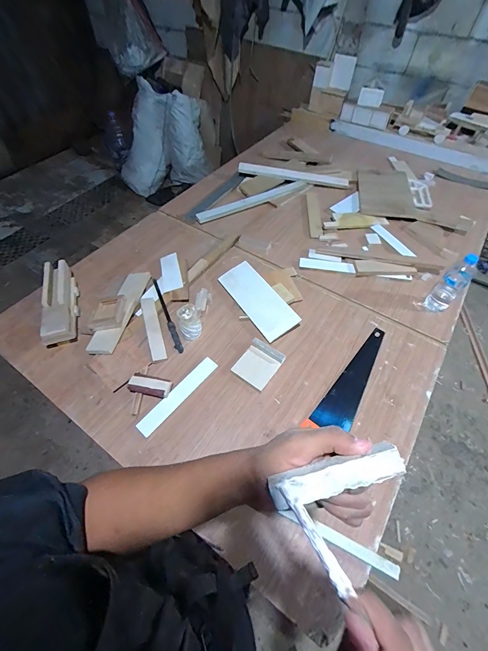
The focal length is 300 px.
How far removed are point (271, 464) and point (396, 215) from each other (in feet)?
4.372

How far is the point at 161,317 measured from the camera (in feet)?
3.206

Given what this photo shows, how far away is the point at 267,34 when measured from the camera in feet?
6.809

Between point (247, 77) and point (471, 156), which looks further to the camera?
point (247, 77)

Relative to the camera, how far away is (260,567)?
0.616 meters

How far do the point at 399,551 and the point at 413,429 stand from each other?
2.620 feet

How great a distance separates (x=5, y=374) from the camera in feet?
5.708

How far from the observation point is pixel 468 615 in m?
1.140

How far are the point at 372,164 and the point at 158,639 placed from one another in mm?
1816

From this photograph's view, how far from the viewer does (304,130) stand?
1805mm

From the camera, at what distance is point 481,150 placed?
64.15 inches

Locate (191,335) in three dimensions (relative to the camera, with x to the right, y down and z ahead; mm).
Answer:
(-159, 29, 913)

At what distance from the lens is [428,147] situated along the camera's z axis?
1.583 m

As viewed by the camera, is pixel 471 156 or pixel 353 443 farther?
pixel 471 156

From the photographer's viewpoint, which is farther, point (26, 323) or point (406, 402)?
point (26, 323)

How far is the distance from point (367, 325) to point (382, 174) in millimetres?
939

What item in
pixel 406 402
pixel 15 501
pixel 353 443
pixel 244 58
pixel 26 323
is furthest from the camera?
pixel 244 58

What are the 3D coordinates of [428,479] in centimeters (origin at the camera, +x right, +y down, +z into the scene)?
(83.9, 70.0, 139.5)

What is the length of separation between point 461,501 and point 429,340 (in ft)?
2.999

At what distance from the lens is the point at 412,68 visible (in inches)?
74.88

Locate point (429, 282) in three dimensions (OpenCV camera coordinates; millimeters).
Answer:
(650, -152, 1067)

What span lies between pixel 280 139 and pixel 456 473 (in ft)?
6.106

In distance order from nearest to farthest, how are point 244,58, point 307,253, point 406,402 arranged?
1. point 406,402
2. point 307,253
3. point 244,58
